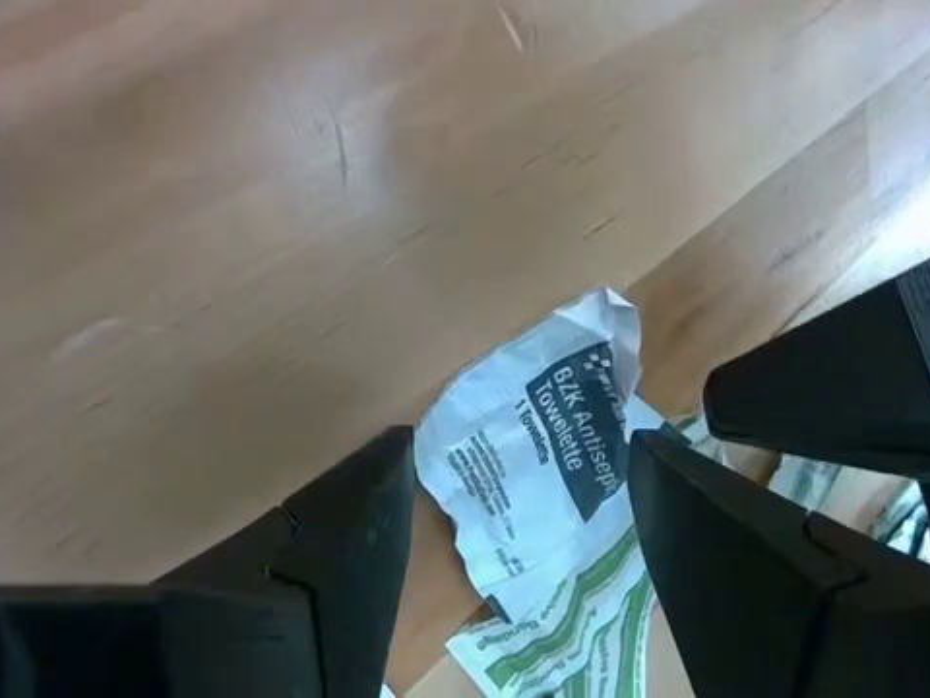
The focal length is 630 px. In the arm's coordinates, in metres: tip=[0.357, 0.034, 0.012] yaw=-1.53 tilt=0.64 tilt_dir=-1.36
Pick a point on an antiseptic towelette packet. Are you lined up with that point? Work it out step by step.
Antiseptic towelette packet: pixel (531, 444)
Where the gripper would land if lowered vertically: (507, 457)
Error right in the picture ≈ 0.005 m
Error up in the picture ≈ 0.001 m
Picture right, in the arm's axes = (cos(yaw), sin(yaw)) = (cos(-1.53), sin(-1.53)) = (0.041, -0.999)
Picture up, in the arm's axes = (-sin(yaw), cos(yaw)) = (0.999, 0.041)
Move = error right · picture right + error up · picture up = 0.005 · (0.041, -0.999) + 0.001 · (0.999, 0.041) = (0.001, -0.005) m
Target = tip + move = (0.357, 0.034) + (0.001, -0.005) = (0.358, 0.029) m
Distance to move = √(0.001² + (-0.005)²) = 0.005 m
Lined up (within 0.02 m)? 0.005 < 0.02, so yes
